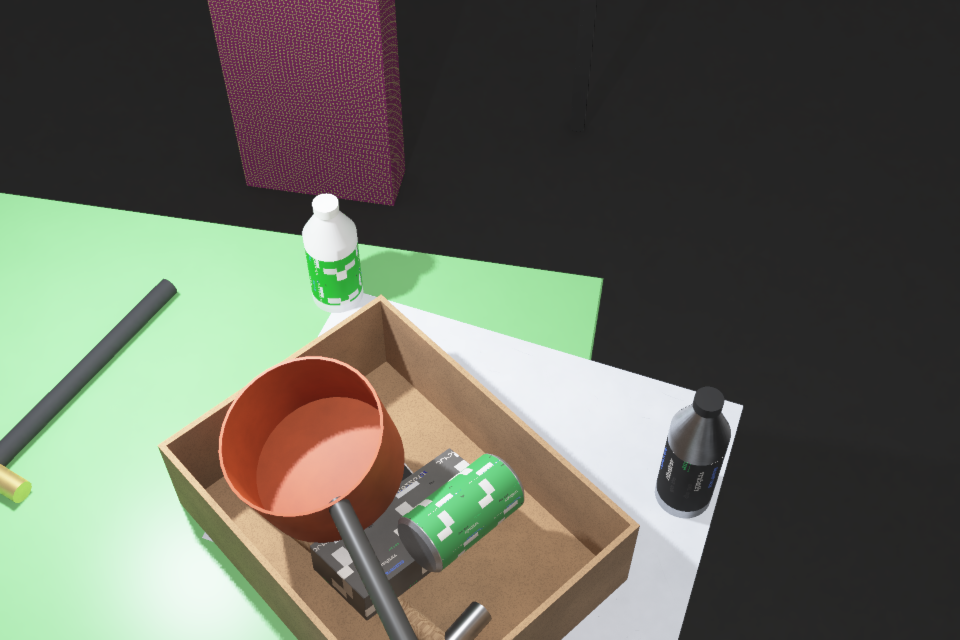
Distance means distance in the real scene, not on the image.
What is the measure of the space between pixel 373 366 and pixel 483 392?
0.205 meters

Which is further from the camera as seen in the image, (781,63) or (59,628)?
(781,63)

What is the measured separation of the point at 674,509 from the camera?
1286 millimetres

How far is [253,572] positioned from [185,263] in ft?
1.621

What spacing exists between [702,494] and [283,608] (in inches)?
17.94

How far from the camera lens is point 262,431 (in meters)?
1.251

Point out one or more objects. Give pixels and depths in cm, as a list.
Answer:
- pot (315,460): 124.2 cm

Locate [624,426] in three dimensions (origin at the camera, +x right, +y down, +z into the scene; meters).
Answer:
(0.169, 0.125, 1.370)

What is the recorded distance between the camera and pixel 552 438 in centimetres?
135.9

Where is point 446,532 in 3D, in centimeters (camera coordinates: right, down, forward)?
(-3.3, 20.7, 113.9)

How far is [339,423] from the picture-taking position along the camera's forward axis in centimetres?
125.7

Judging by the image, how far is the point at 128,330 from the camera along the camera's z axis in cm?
142.7

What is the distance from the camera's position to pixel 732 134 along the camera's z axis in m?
2.953

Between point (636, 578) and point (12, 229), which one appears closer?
point (636, 578)

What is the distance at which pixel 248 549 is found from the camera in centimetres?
113.8

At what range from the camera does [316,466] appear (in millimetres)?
1238

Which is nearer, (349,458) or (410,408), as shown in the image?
(349,458)

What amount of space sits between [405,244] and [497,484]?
159.0 cm
